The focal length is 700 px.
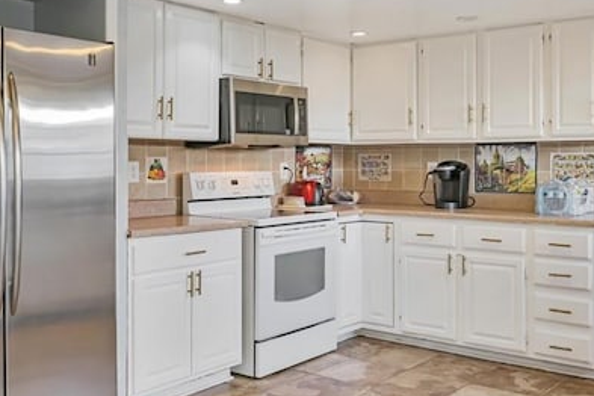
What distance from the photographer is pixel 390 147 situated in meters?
5.34

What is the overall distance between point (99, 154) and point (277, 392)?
5.17ft

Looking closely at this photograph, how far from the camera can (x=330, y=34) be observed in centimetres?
468

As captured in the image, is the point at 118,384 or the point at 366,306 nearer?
the point at 118,384

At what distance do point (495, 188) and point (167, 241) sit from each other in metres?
2.42

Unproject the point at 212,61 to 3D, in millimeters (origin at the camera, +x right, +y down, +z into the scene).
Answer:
(-488, -792, 4039)

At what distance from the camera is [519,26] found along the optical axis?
4297 millimetres

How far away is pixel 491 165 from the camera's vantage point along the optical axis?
4807mm

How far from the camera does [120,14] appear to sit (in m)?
3.22

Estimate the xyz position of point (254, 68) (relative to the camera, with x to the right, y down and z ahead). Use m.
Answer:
(-0.26, -0.80, 4.32)

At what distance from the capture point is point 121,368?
3269 mm

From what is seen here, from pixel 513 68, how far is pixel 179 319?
8.33 feet

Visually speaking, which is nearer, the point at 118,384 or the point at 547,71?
the point at 118,384

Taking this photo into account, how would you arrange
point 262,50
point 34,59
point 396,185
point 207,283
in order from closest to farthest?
1. point 34,59
2. point 207,283
3. point 262,50
4. point 396,185

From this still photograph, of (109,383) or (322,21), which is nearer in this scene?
(109,383)

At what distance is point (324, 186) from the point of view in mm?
5376

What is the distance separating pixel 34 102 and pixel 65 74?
184 mm

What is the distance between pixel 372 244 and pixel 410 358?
31.1 inches

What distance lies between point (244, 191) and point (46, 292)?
1.90 m

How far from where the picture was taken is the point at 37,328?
286 centimetres

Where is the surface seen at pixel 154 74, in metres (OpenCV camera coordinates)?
(-0.75, -0.65, 3.72)

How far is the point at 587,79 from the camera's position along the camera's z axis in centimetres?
406

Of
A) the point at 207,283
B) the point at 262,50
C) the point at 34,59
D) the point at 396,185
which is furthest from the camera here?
the point at 396,185
